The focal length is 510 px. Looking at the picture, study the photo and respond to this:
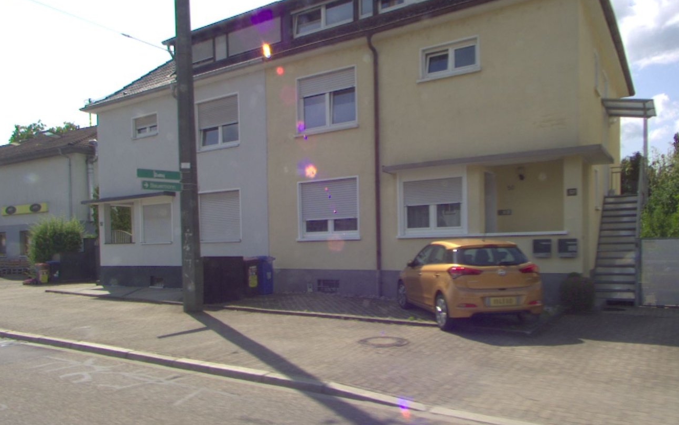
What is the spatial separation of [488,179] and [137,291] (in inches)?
430

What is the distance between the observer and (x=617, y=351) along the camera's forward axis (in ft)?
23.4

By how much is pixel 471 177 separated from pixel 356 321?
4705mm

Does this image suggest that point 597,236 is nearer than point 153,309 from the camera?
No

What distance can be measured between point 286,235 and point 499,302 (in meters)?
8.28

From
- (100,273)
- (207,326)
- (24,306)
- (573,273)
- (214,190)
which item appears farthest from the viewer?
(100,273)

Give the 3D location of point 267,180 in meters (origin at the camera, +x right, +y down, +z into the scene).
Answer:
(-2.17, -0.90, 15.69)

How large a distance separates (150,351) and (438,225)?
24.9 feet

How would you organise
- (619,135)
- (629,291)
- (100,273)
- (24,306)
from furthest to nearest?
(100,273) > (619,135) > (24,306) > (629,291)

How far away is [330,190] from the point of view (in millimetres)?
14553

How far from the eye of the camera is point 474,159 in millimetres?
11685

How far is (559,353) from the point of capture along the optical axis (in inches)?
278

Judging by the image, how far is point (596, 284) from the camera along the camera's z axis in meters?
10.3

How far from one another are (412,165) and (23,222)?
94.3ft

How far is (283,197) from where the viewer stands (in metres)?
15.4

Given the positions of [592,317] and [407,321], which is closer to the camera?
[407,321]

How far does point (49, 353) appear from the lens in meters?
7.94

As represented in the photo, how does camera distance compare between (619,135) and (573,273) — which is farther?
(619,135)

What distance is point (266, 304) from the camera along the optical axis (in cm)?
1246

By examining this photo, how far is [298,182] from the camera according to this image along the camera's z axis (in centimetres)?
1510

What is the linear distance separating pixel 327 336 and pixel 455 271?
2.36m

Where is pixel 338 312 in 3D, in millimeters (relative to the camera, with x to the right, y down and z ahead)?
(-18, 2010, 10584)

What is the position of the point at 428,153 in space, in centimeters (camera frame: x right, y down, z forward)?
(221, -138, 1286)
